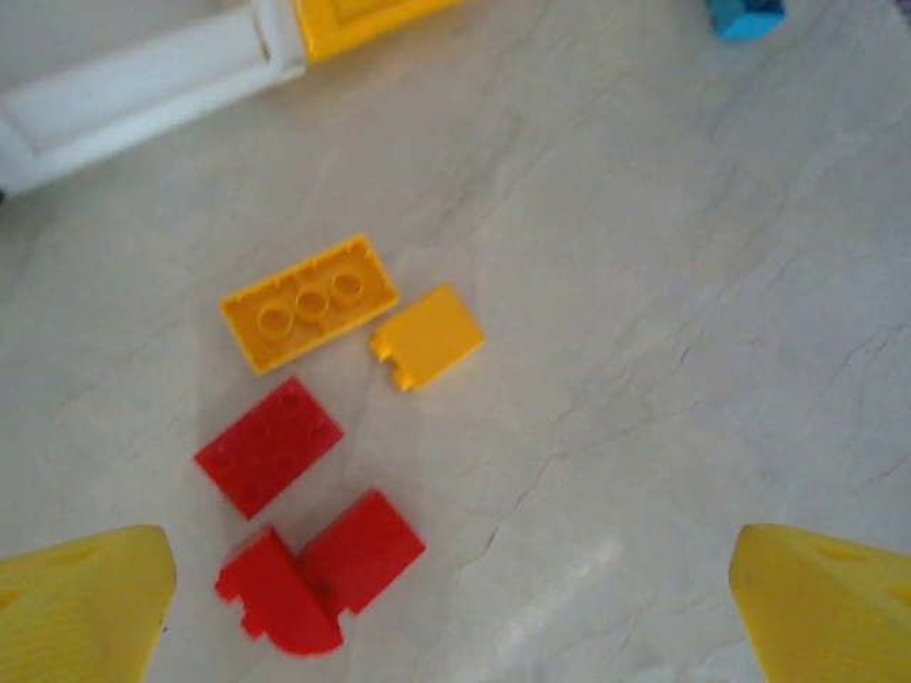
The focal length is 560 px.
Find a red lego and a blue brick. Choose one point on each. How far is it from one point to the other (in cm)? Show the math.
Red lego: at (266, 448), depth ≈ 20.9 cm
Blue brick: at (735, 24), depth ≈ 31.7 cm
Difference across the image ≈ 32.2 cm
Depth difference = 31.7 − 20.9 = 10.8 cm
Total distance = √(difference across the image² + depth difference²) = √(32.2² + 10.8²) = 34.0 cm
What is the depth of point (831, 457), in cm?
30.9
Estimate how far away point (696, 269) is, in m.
0.30
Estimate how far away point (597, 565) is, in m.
0.26
